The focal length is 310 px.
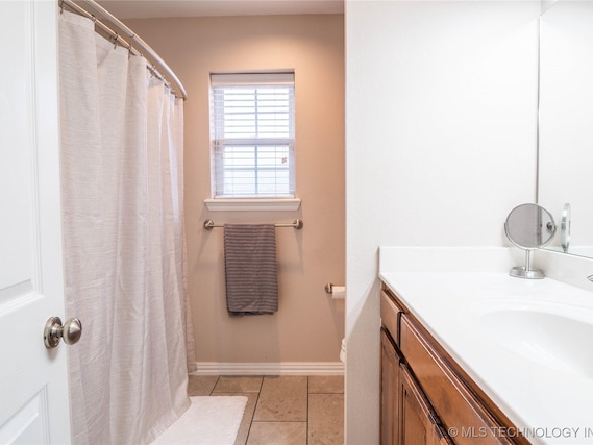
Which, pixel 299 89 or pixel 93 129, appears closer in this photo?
pixel 93 129

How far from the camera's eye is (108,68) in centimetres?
118

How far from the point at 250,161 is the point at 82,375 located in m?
1.42

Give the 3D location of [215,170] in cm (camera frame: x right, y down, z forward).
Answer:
(-54, -35, 205)

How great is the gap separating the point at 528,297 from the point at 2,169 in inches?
48.3

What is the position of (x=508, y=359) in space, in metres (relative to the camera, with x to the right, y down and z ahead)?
(0.35, 0.23, 0.50)

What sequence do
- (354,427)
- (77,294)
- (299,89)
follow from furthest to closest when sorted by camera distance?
(299,89), (354,427), (77,294)

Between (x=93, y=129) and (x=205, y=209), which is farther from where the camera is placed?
(x=205, y=209)

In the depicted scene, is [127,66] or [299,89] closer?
[127,66]

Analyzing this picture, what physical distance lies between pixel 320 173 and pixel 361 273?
36.3 inches

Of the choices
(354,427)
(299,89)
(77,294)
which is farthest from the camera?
(299,89)

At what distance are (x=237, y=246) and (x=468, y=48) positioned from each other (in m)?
1.53

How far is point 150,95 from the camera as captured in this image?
4.86 ft

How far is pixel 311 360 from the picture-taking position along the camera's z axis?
2033 millimetres

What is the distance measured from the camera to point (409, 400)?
0.83 metres

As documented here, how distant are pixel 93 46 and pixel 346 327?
1.35 metres

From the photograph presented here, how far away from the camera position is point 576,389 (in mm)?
418

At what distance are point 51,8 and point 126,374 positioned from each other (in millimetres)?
1270

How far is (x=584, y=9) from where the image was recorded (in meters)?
0.99

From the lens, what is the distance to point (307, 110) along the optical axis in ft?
6.37

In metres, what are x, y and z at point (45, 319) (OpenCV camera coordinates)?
(-0.49, 0.19, 0.61)

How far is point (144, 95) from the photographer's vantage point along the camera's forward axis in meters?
1.34

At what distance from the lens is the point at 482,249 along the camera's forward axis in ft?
3.83
